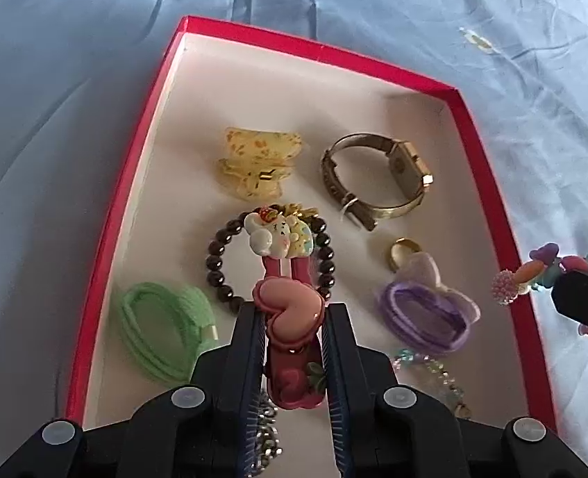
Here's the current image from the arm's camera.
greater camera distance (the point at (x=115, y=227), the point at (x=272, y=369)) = The point at (x=115, y=227).
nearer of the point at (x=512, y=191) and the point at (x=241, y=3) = The point at (x=512, y=191).
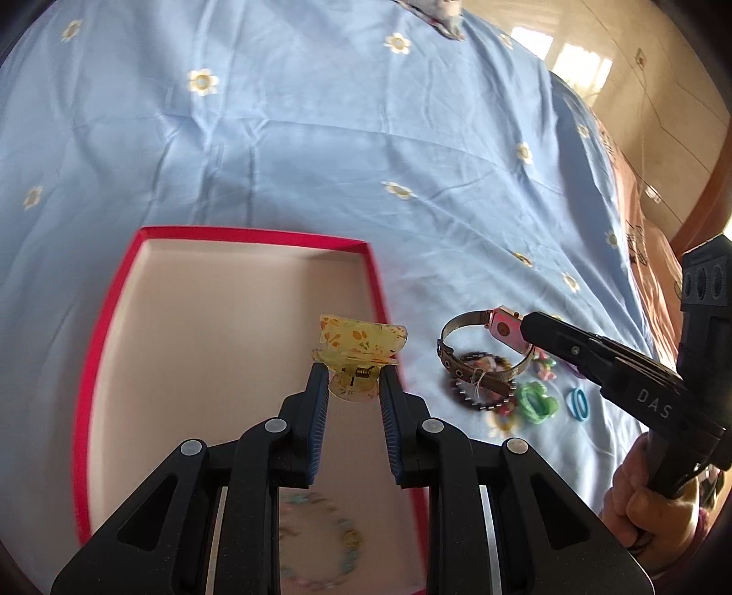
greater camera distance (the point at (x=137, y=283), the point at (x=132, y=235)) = The point at (x=132, y=235).
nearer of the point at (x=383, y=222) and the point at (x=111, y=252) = The point at (x=111, y=252).
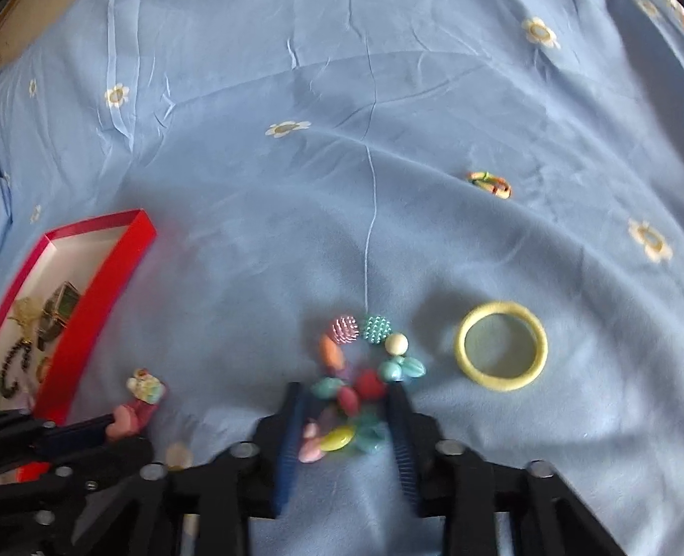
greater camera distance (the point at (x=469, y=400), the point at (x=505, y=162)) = The point at (x=505, y=162).
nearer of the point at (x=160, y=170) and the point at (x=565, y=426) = The point at (x=565, y=426).
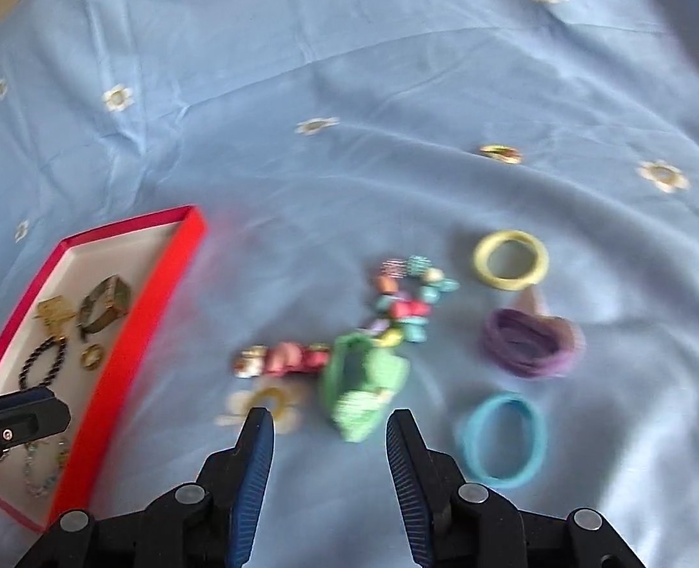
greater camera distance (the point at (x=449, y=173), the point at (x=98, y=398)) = The point at (x=449, y=173).
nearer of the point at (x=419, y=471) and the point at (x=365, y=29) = The point at (x=419, y=471).
